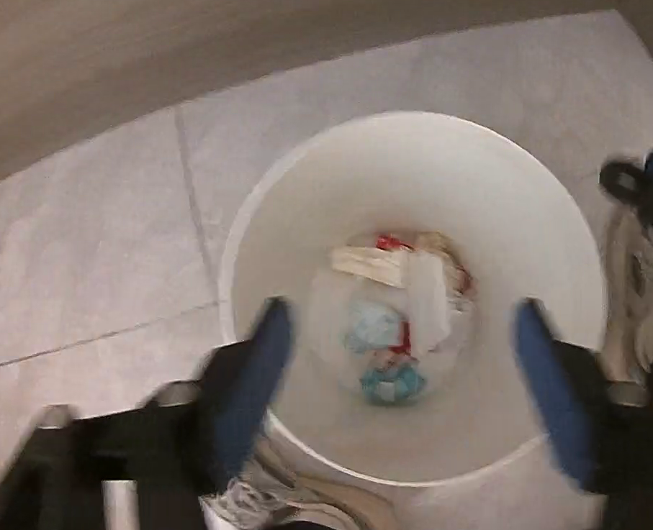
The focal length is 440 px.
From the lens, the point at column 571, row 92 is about 22in away.
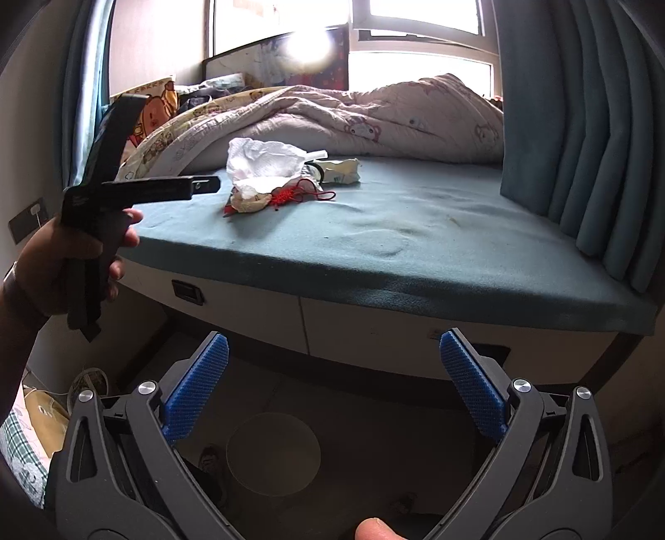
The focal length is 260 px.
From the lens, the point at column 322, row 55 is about 31in away.
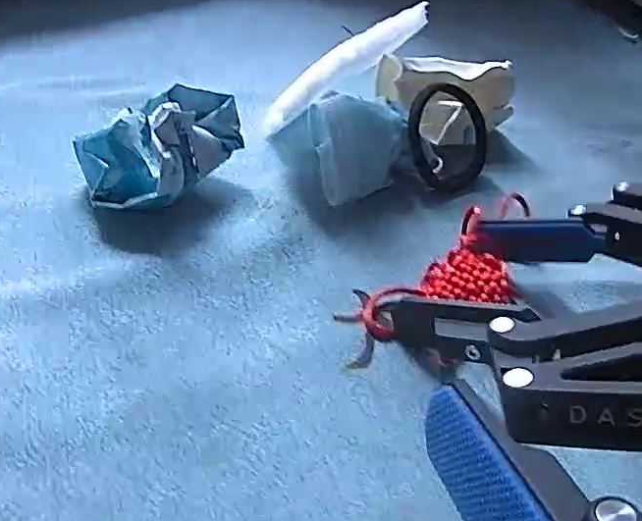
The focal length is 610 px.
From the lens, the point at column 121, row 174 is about 8in away.
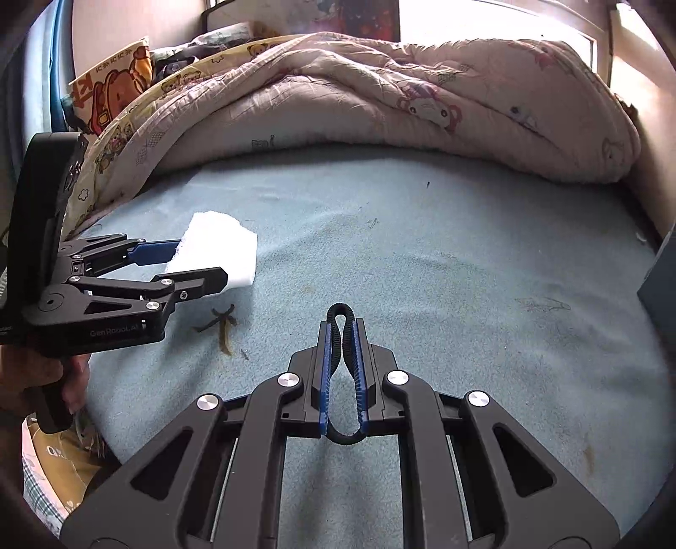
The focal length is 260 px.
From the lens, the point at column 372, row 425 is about 2in away.
